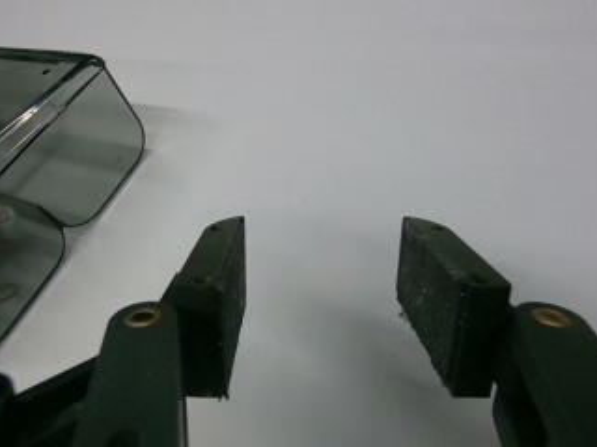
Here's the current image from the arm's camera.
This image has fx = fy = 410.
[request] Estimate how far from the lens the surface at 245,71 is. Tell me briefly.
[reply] Close to 9 inches.
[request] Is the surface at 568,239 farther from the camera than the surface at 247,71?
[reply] no
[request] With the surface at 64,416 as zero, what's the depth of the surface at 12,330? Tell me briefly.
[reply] Roughly 4 inches farther from the camera.
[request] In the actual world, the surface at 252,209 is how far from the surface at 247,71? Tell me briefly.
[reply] Just about 4 inches.
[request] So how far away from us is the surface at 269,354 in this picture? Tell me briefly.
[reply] 5 inches.
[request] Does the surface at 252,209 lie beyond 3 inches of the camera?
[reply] yes
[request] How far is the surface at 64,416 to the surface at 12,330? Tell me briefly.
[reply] ~5 inches
